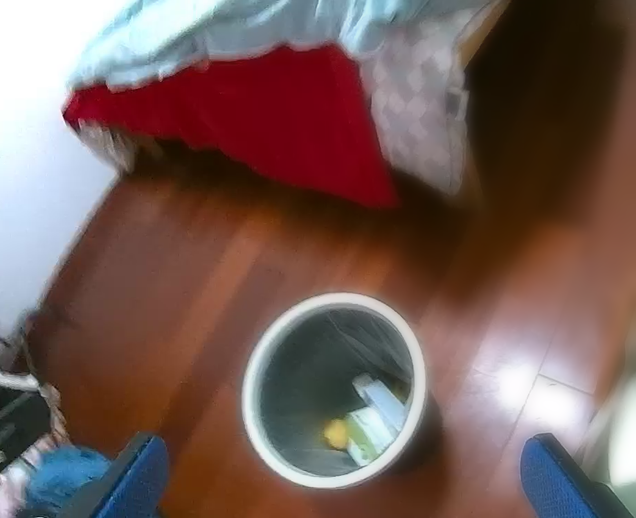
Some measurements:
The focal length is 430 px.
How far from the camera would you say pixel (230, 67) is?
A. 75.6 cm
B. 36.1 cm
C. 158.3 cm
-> A. 75.6 cm
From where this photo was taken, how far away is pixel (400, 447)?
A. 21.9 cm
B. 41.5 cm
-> B. 41.5 cm
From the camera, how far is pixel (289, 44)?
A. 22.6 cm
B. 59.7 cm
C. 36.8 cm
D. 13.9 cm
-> B. 59.7 cm
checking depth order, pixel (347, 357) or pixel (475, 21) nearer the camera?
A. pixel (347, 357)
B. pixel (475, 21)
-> B. pixel (475, 21)
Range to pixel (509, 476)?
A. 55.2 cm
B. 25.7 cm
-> A. 55.2 cm
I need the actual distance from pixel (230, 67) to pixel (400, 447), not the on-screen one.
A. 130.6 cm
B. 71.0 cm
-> B. 71.0 cm
